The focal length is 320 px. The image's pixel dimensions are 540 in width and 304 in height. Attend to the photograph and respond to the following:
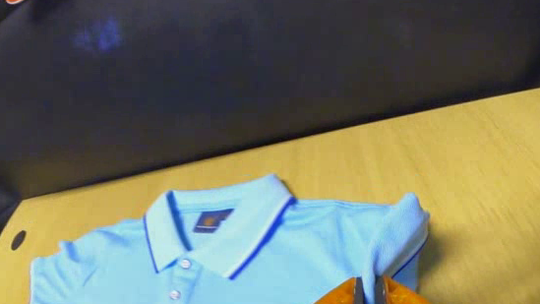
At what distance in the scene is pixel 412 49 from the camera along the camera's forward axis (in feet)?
1.005

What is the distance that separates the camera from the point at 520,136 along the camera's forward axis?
258mm

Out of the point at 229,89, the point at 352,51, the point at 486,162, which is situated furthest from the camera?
the point at 229,89

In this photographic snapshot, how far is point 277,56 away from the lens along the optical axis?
0.323 m

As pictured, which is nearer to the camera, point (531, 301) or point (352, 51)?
point (531, 301)

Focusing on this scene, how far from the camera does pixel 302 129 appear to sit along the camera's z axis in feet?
1.265

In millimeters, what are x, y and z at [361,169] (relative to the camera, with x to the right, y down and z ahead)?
(92, 21, 309)

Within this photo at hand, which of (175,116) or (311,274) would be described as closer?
(311,274)

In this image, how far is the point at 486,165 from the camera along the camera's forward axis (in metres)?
0.247

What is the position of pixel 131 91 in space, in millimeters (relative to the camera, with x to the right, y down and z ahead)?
(-176, -80, 355)

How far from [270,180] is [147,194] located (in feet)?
0.636

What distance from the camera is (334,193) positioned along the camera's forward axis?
295mm

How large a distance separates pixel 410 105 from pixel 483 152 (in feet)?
0.395

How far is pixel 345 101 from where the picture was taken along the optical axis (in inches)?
14.02

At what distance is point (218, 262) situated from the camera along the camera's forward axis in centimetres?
26.2

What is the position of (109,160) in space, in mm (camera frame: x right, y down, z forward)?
(-251, 16, 439)

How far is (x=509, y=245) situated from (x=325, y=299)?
0.545ft

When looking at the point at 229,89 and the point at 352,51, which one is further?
the point at 229,89

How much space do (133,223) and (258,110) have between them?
0.218m

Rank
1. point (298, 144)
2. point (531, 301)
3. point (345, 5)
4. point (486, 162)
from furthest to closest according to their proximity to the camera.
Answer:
point (298, 144)
point (345, 5)
point (486, 162)
point (531, 301)

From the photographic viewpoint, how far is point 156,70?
0.337m

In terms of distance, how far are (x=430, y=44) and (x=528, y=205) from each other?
0.225 m

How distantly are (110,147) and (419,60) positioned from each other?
1.414 ft
